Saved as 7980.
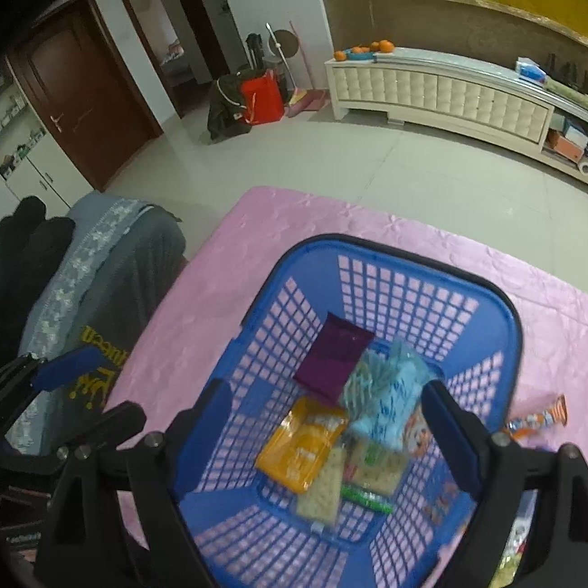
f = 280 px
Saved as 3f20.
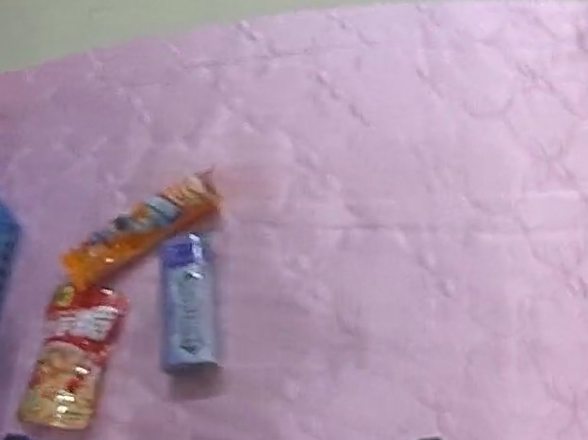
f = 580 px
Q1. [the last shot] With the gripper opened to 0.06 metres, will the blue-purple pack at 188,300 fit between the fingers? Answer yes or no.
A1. Yes

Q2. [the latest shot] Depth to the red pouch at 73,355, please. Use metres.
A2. Its depth is about 0.324 metres.

